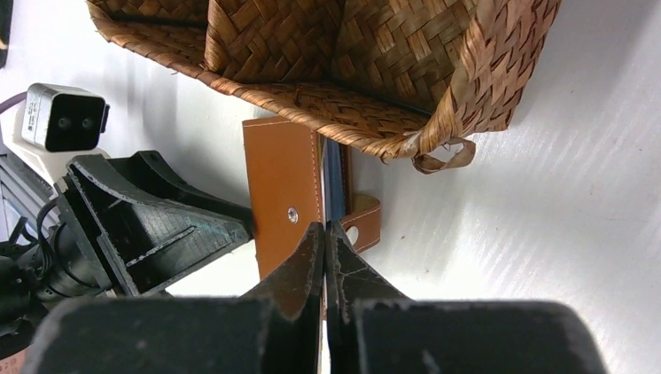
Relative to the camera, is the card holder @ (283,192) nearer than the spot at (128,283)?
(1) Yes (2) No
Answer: 1
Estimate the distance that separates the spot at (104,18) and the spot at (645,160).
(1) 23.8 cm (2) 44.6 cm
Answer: 1
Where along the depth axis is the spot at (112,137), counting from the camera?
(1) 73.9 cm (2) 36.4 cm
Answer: 2
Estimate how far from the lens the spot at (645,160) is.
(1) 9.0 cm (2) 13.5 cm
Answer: 2
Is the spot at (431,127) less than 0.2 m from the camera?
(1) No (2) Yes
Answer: 2
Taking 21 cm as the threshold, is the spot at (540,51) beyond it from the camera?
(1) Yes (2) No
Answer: 2
